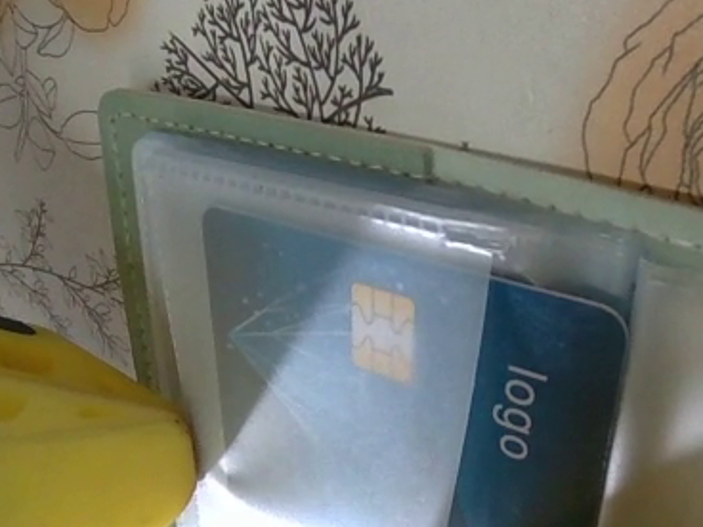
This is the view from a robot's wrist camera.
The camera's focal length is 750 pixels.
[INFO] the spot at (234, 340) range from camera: 0.11 m
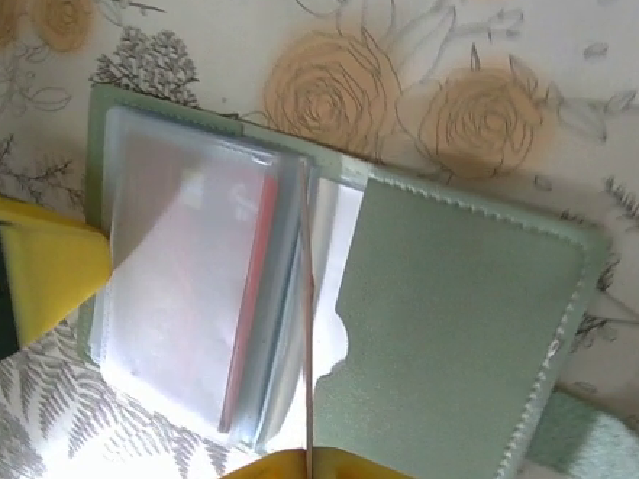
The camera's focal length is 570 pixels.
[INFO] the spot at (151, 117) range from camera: 0.17 m
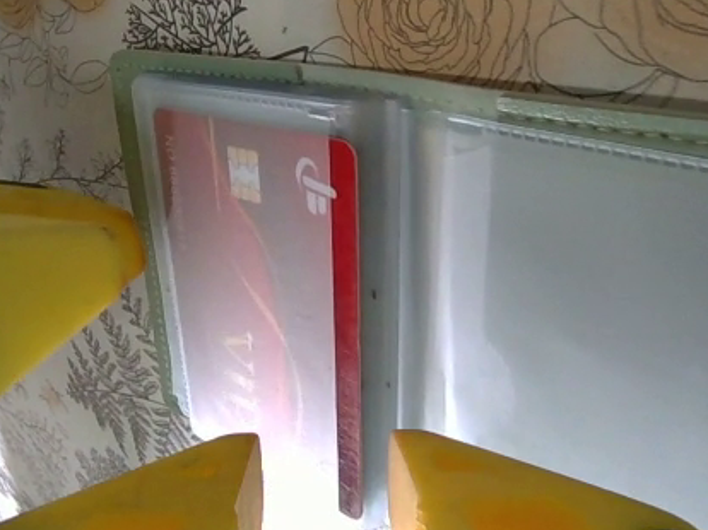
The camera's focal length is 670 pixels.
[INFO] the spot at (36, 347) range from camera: 0.13 m
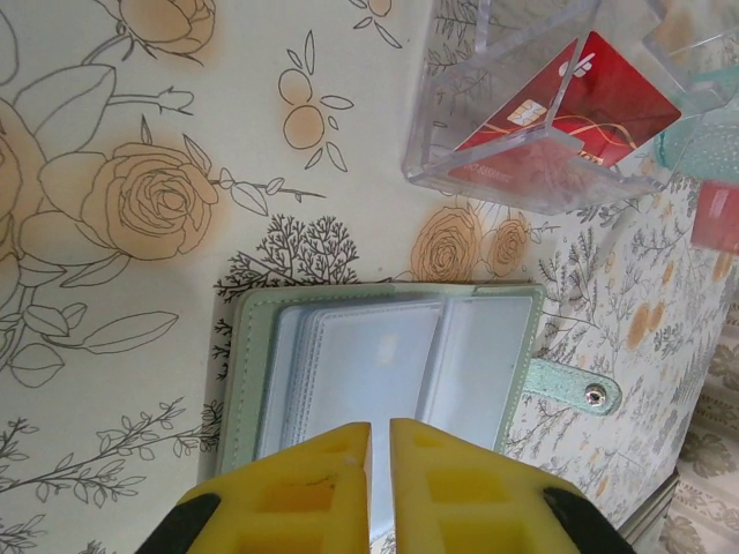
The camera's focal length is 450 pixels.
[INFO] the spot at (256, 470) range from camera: 0.07 m
